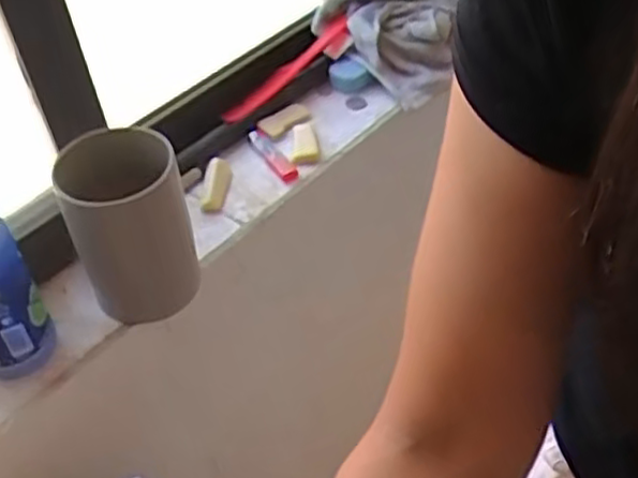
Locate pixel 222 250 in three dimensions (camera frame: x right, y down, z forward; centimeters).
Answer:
(-9.7, 1.1, 76.3)

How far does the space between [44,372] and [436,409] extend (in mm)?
421

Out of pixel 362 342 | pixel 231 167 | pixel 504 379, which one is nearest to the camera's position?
pixel 504 379

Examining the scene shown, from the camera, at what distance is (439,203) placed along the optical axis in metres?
0.329

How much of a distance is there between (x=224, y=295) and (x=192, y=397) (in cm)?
14.1

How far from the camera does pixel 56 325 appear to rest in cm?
69.4

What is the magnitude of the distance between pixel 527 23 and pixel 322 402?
83.4 cm

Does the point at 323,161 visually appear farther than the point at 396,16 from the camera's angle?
No

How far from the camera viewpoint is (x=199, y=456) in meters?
0.914

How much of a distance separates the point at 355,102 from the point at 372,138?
0.056m

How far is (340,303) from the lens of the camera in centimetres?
100.1

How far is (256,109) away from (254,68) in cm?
11.2

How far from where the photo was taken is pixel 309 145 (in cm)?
86.2

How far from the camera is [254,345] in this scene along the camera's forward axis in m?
0.903

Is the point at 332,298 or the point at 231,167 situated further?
the point at 332,298

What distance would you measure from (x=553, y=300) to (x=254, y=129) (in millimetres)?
568

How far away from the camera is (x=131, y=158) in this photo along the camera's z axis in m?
0.678

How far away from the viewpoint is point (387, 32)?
0.939 meters

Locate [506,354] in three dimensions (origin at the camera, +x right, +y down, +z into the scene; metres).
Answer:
(0.085, 0.052, 0.338)

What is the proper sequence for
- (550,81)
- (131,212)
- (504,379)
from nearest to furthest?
1. (550,81)
2. (504,379)
3. (131,212)

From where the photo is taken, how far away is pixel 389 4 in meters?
0.921

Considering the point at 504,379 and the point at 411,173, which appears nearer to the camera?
the point at 504,379

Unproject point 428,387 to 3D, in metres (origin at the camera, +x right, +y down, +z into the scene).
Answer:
(0.050, 0.068, 0.345)
